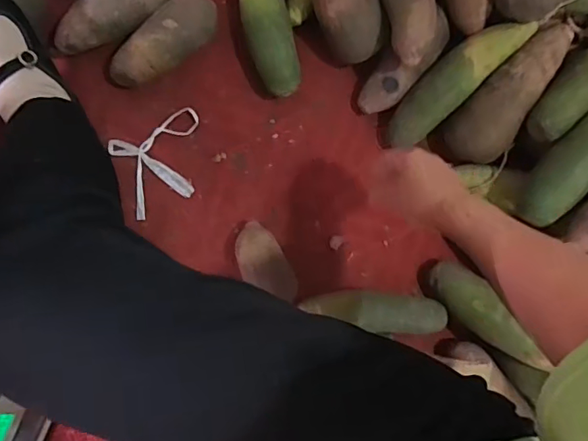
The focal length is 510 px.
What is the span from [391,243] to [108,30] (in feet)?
1.50

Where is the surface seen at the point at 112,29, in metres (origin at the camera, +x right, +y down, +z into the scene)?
(-0.225, -0.237, 0.598)

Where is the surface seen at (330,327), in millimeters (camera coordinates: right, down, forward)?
(25, 78, 377)

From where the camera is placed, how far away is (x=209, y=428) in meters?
0.35

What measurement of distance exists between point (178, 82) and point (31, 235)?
435mm

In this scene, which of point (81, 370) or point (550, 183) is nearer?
point (81, 370)

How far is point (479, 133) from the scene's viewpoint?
0.65 metres

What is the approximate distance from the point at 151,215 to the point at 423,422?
42.2 cm

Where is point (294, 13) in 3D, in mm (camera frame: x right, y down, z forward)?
(-2, -270, 664)

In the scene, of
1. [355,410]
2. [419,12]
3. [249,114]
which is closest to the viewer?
[355,410]

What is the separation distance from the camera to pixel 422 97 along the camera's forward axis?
0.65 m

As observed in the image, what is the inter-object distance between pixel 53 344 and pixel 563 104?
62.2 centimetres

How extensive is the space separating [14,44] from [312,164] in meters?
0.40

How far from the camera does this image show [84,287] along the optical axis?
292 mm

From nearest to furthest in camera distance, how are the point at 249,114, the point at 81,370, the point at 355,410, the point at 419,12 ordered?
the point at 81,370, the point at 355,410, the point at 419,12, the point at 249,114

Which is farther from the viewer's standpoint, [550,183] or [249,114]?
[249,114]

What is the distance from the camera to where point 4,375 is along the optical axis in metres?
0.26

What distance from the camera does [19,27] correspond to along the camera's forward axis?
1.745ft

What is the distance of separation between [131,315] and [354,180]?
0.45 m

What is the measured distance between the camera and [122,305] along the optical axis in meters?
0.31

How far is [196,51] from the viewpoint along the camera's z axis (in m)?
0.65

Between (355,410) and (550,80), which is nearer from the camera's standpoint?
(355,410)

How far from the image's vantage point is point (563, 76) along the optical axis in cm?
65.7
